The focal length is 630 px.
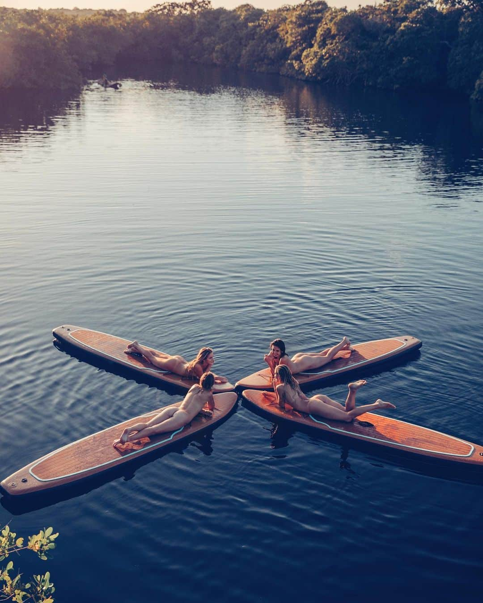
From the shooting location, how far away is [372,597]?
928cm

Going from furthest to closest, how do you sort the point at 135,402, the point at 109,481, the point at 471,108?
1. the point at 471,108
2. the point at 135,402
3. the point at 109,481

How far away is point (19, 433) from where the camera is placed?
13.1 m

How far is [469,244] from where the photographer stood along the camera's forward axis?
25.1m

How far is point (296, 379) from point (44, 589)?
30.4ft

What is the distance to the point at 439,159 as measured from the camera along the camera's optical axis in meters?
41.9

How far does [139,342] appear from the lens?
16.9 meters

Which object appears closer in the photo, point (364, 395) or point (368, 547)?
point (368, 547)

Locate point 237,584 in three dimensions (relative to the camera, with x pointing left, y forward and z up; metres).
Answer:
(0.06, 9.48, -4.29)

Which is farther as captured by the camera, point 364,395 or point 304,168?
point 304,168

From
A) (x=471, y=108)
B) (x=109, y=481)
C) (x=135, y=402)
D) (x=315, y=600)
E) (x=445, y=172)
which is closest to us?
(x=315, y=600)

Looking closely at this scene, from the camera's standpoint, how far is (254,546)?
1021 cm

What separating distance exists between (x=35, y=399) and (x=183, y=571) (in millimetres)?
6263

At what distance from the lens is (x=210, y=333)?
56.7 ft

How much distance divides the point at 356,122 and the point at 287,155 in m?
18.0

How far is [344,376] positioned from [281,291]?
203 inches

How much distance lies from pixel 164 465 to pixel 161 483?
65 cm

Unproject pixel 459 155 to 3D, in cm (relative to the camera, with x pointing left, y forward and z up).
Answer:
(-1492, 4288, 1001)

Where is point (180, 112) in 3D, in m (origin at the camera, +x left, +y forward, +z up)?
(6.05, 62.56, 18.89)

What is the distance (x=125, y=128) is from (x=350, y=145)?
739 inches

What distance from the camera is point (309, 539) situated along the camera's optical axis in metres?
10.4

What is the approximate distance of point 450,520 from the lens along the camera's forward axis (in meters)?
10.8
